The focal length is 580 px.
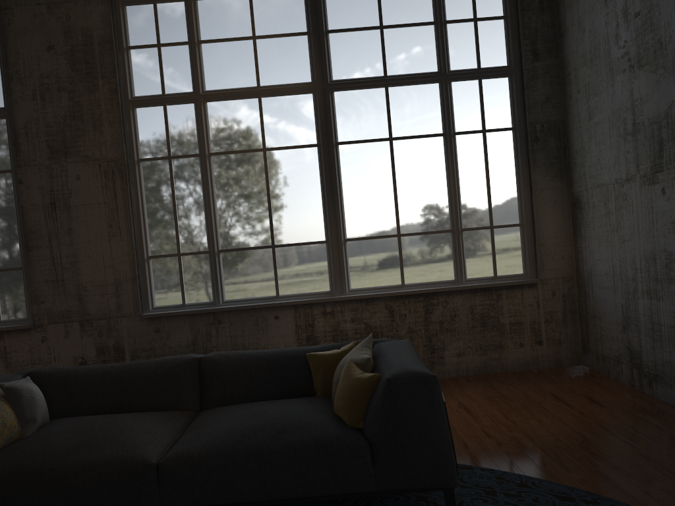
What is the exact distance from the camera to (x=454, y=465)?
288cm

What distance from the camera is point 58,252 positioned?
20.2 feet

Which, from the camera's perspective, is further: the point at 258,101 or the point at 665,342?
the point at 258,101

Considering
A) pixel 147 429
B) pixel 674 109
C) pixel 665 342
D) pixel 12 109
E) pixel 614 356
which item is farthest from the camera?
pixel 12 109

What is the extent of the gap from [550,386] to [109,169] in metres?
4.95

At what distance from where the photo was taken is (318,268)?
6293 millimetres

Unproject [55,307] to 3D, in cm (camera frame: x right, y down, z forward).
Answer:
(-299, 38, 618)

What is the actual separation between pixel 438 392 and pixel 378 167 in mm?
3814

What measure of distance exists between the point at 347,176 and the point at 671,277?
3.21 m

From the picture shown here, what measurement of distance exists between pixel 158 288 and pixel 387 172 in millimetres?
2755

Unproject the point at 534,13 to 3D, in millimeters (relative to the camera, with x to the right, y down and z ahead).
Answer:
(2089, -2734, 6181)

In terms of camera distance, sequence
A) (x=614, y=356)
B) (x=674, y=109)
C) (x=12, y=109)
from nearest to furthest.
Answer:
1. (x=674, y=109)
2. (x=614, y=356)
3. (x=12, y=109)

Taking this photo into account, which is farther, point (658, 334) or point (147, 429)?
point (658, 334)

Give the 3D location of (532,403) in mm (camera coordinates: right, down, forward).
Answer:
(1688, 1138, 5046)

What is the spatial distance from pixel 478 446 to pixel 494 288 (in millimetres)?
2492

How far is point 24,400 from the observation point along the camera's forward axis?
10.8ft

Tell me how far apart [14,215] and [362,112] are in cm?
387

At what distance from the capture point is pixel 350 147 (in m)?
6.26

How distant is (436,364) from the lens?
6280 mm

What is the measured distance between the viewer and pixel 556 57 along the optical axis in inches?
244

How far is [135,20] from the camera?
243 inches

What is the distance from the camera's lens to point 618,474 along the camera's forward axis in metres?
3.44

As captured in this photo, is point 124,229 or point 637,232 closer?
point 637,232
